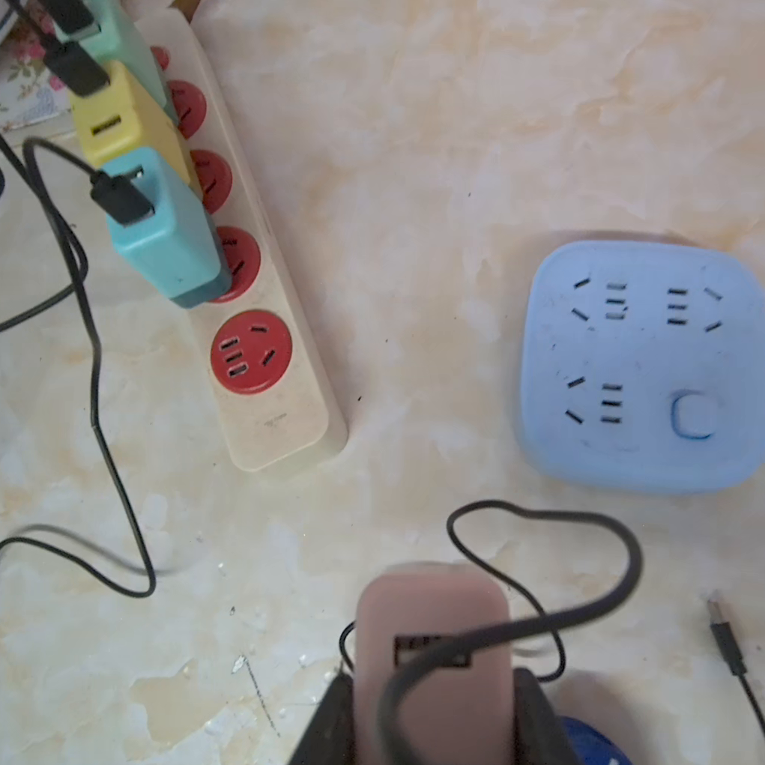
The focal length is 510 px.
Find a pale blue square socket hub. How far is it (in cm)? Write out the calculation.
Location: (641, 365)
Endpoints: (636, 490), (658, 243)
Size in the image = √((658 − 636)² + (490 − 243)²) = 248 px
Real size ≈ 10.1 cm
Depth = focal length × real size / size in the image = 510 × 10.1 / 248 = 20.8 cm
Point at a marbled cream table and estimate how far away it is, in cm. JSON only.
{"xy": [513, 139], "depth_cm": 27.6}
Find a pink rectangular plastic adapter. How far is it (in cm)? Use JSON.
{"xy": [434, 605], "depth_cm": 8.3}
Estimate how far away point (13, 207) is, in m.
0.293
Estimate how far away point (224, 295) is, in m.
0.231
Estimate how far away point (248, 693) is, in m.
0.220
